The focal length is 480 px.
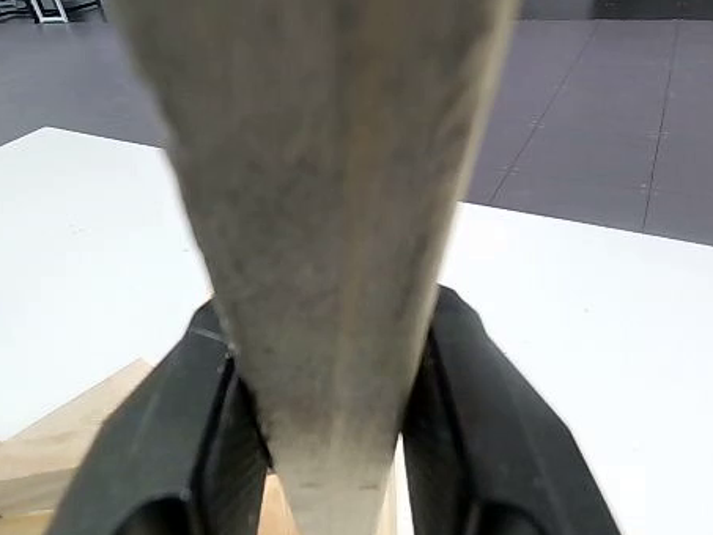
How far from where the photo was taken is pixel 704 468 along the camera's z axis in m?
0.255

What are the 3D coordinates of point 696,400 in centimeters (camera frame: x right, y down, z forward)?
(19.6, 7.6, 28.4)

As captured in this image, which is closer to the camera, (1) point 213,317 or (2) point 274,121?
(2) point 274,121

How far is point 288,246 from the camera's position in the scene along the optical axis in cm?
5.1

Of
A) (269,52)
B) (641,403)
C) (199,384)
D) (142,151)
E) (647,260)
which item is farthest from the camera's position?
(142,151)

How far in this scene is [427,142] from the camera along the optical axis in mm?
45

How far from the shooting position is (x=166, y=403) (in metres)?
0.062

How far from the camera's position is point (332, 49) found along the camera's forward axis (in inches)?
1.55

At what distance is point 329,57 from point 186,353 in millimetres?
46

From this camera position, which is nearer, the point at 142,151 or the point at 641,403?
the point at 641,403

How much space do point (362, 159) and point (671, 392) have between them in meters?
0.318

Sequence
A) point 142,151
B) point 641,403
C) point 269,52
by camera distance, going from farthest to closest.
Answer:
point 142,151 → point 641,403 → point 269,52

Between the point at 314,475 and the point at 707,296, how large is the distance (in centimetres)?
36.3

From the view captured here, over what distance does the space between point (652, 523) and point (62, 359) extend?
1.279ft

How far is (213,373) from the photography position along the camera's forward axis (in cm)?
6.5

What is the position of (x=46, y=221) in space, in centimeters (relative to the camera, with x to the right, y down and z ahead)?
(-34.7, -5.2, 52.3)

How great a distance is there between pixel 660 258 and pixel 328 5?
1.355ft

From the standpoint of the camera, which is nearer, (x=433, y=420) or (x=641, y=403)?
(x=433, y=420)

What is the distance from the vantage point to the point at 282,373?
0.203 ft

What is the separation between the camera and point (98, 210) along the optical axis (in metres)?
0.529

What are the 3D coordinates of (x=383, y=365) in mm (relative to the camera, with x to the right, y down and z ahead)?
(3, 13, 62)

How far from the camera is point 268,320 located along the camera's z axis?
0.056 metres
